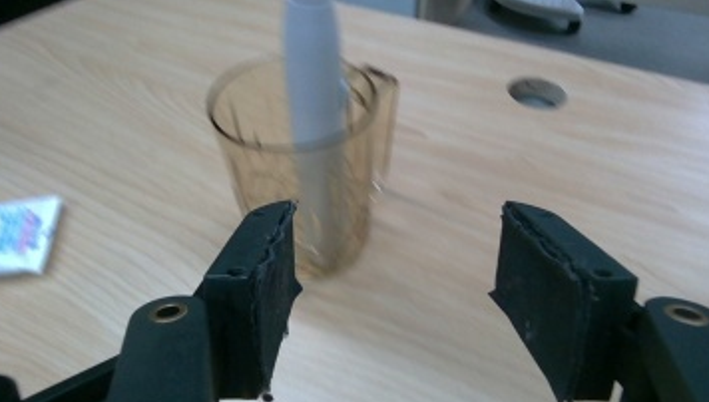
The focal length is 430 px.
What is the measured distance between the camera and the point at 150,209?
28.9 cm

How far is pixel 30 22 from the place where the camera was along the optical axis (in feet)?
1.627

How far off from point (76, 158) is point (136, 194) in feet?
0.233

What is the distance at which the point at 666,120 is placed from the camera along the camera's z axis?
345 mm

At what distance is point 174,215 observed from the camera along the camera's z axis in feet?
0.936

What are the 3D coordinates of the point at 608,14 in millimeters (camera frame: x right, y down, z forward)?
(988, -725, 1665)

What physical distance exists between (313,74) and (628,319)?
146 mm

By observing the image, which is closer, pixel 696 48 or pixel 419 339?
pixel 419 339

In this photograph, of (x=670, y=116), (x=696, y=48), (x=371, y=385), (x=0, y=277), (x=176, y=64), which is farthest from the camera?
(x=696, y=48)

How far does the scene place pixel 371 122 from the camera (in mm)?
198

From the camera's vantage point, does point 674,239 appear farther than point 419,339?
Yes

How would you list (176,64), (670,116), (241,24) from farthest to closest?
(241,24), (176,64), (670,116)

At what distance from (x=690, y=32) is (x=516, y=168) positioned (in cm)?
177.4

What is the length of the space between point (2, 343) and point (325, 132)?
0.202 metres

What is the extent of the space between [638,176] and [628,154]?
2.4 centimetres

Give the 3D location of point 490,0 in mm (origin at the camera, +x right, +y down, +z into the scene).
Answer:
(563, -826, 1777)

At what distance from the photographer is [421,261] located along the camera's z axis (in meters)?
0.256

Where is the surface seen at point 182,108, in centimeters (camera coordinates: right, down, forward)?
(-14.6, -7.9, 37.0)

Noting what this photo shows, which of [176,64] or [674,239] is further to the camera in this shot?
[176,64]

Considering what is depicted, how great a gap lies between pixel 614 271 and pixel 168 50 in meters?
0.468

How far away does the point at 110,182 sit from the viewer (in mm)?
308

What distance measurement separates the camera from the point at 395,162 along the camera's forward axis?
31.6 cm

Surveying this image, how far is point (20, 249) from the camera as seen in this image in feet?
0.831
